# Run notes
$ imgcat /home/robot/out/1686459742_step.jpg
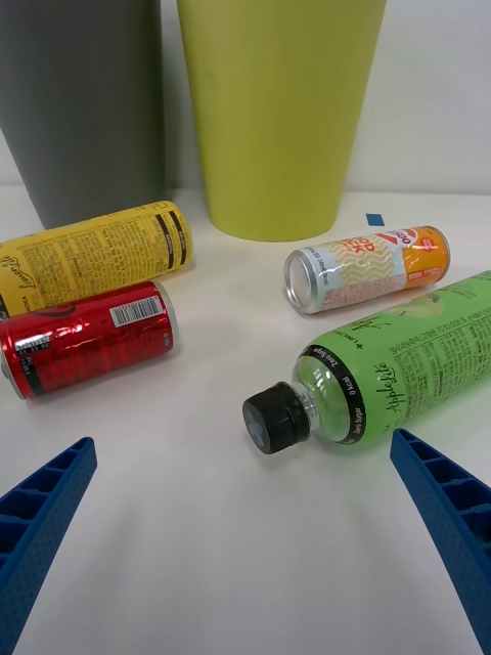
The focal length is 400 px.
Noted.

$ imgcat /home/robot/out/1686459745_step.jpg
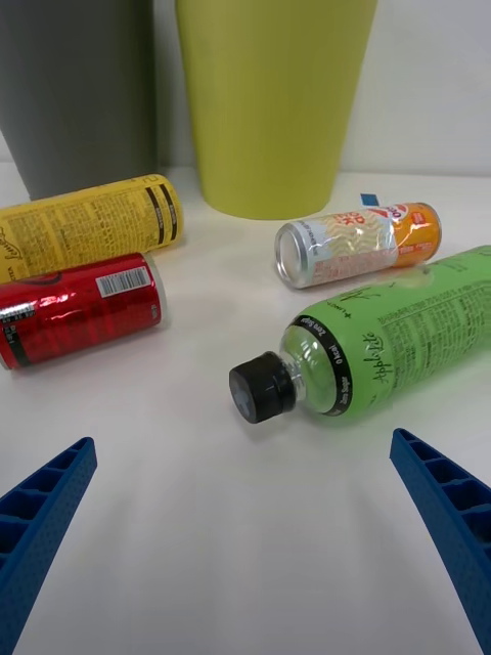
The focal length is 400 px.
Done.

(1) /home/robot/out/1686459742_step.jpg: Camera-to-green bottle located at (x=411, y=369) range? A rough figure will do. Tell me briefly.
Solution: The green bottle located at (x=411, y=369) sits about 202 mm away.
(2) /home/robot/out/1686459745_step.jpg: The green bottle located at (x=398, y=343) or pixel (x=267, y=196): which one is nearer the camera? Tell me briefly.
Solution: It's the green bottle located at (x=398, y=343).
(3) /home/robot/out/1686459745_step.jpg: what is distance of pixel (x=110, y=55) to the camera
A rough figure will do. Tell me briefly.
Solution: About 353 mm from the camera.
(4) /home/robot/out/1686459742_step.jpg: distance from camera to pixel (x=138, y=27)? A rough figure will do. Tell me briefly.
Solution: Maybe 349 mm.
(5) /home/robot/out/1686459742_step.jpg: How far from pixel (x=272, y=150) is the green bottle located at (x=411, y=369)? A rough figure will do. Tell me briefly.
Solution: roughly 263 mm
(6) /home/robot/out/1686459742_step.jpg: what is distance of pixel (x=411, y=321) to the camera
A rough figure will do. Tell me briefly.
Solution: The camera is 219 mm from pixel (x=411, y=321).
